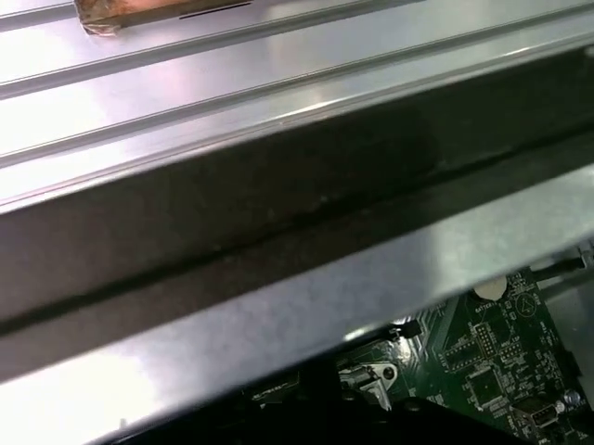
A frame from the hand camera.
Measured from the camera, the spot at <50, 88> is 19.8 centimeters away.
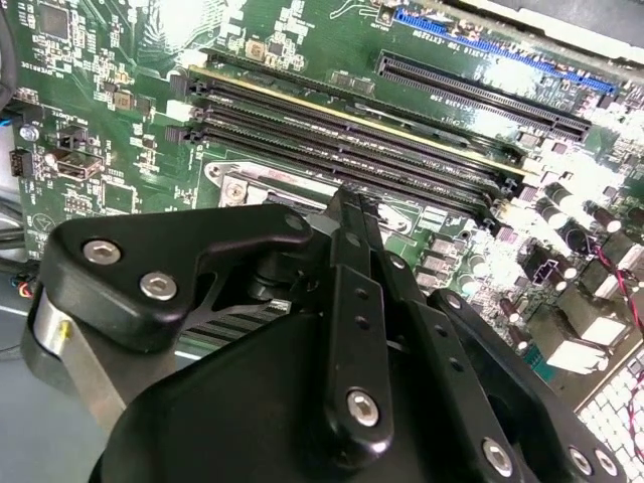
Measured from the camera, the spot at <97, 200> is 20.2 centimeters away.
